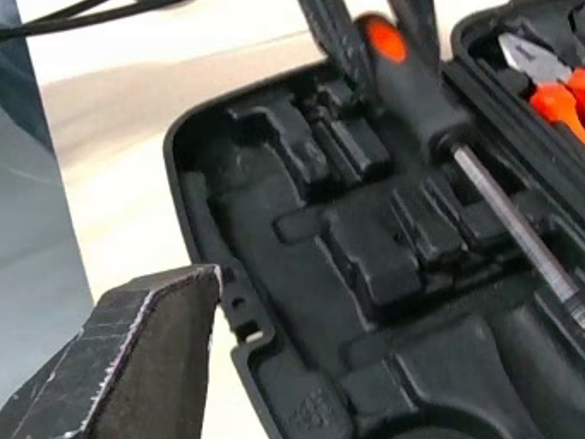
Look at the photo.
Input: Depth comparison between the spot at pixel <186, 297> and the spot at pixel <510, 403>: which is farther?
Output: the spot at pixel <510, 403>
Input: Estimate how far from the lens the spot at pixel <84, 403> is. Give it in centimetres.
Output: 6.2 cm
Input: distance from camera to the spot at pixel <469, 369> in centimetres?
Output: 21.7 cm
